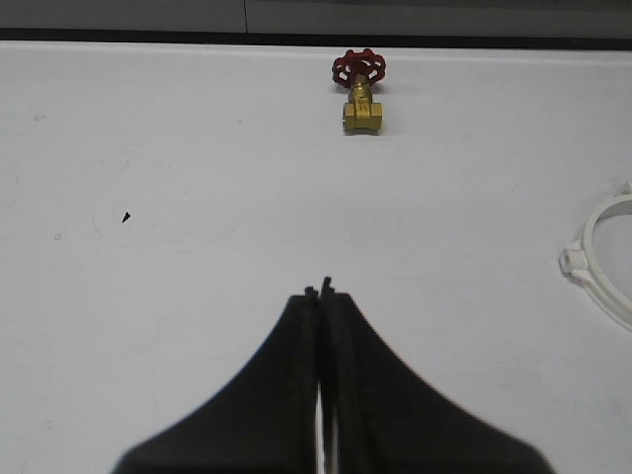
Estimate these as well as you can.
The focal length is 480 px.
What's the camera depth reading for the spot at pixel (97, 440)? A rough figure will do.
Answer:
12 in
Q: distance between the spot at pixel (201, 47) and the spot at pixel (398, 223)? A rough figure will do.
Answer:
12 in
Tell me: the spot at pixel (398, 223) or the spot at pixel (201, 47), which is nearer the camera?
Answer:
The spot at pixel (398, 223)
